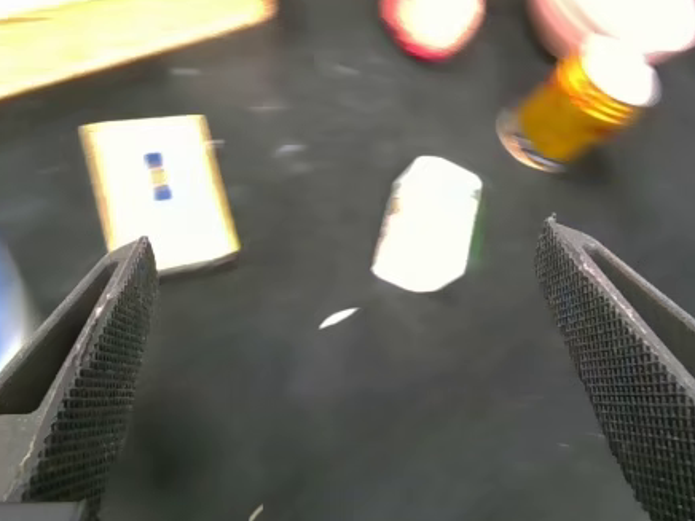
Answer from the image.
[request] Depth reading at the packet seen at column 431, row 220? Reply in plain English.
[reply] From where the picture was taken, the packet seen at column 431, row 220 is about 34 centimetres away.
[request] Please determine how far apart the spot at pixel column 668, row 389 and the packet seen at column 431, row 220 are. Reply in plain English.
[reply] The 3D distance between the spot at pixel column 668, row 389 and the packet seen at column 431, row 220 comes to 26 centimetres.
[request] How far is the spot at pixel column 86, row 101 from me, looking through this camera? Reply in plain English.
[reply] The z-distance from the camera to the spot at pixel column 86, row 101 is 31 centimetres.
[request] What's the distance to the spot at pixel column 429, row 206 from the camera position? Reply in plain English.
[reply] Measured from the camera, the spot at pixel column 429, row 206 is 34 centimetres away.
